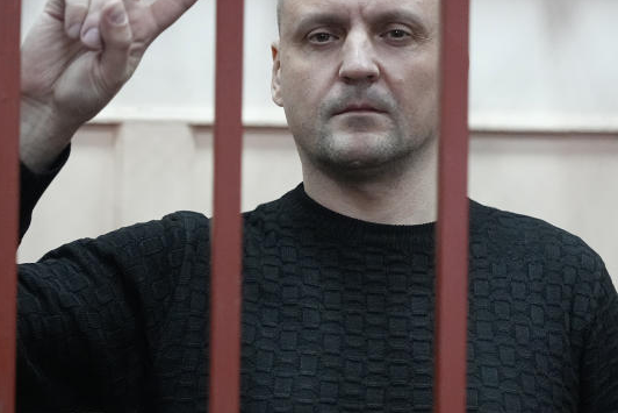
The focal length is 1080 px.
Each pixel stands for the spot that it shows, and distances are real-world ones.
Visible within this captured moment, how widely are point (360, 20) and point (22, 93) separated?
1.61 feet

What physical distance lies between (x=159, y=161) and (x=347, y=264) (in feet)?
2.39

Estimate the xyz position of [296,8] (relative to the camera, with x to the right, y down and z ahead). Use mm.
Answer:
(-12, -207, 1153)

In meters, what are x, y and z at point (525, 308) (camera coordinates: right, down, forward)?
(0.21, 0.10, 1.05)

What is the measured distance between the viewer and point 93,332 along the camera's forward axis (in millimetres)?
1010

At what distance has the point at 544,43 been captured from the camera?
1845mm

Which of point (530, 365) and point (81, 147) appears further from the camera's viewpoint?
point (81, 147)

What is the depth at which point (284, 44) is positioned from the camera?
117cm

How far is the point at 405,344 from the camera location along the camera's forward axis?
1.03 m

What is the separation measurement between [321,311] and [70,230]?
0.81 m

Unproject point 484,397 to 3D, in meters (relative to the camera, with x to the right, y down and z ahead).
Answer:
(0.16, 0.18, 1.00)

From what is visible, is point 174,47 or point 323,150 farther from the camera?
point 174,47

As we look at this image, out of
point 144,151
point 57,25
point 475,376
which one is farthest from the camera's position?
point 144,151

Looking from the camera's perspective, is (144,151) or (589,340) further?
(144,151)

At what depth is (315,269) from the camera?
3.54 ft

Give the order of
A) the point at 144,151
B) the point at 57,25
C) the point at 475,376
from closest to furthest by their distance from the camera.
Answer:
the point at 57,25 < the point at 475,376 < the point at 144,151

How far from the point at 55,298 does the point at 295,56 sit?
35cm

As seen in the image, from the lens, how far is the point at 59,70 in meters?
0.68

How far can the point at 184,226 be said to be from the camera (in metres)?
1.10

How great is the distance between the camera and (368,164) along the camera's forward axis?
1083 millimetres

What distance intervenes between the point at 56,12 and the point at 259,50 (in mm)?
1135

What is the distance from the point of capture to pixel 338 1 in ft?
3.62

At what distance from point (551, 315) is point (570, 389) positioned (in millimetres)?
73
